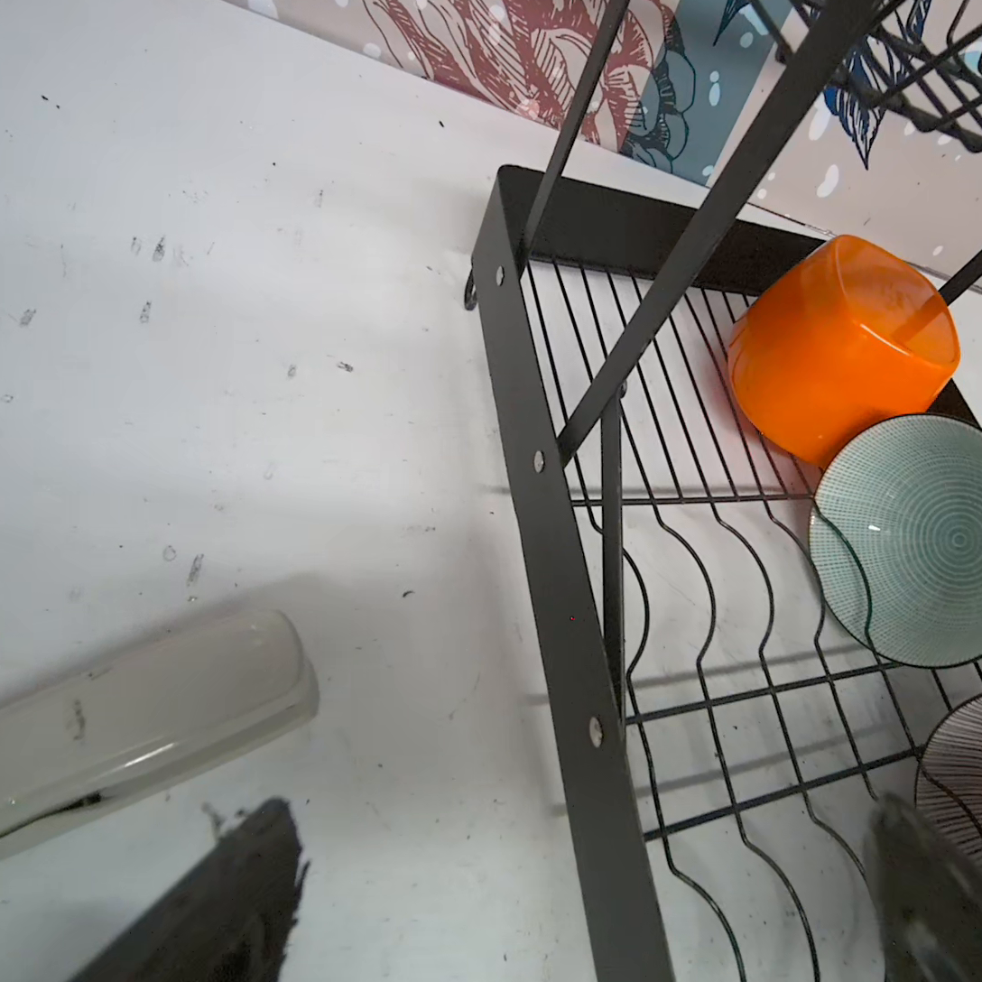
<question>Suppose two grippers wait at opposite side edges of the image. Which one, left or right, has the shorter reach to the green patterned bowl located at (928, 520)?
[a] left
[b] right</question>
<answer>[b] right</answer>
<question>Should the camera pan right to bring the orange bowl located at (844, 350) to the centre of the shot?
[a] yes
[b] no</question>
<answer>[a] yes</answer>
